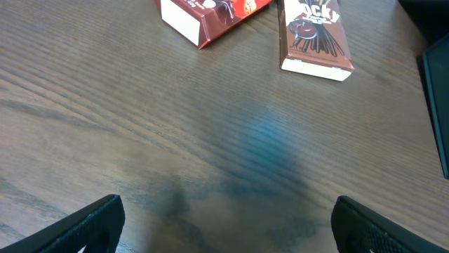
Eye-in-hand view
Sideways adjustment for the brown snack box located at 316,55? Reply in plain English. Relative to the jaws, the side-to-side position of the brown snack box located at 316,55 is 9.4 centimeters right.
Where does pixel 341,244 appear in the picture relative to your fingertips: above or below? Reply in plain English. Pixel 341,244 appears below the fingertips in the picture.
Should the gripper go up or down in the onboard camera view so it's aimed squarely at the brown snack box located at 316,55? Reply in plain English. To point right at the brown snack box located at 316,55, the image-frame shift for the gripper is up.
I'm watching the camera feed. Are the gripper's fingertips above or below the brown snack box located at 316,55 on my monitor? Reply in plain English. In the image, the gripper's fingertips are below the brown snack box located at 316,55.
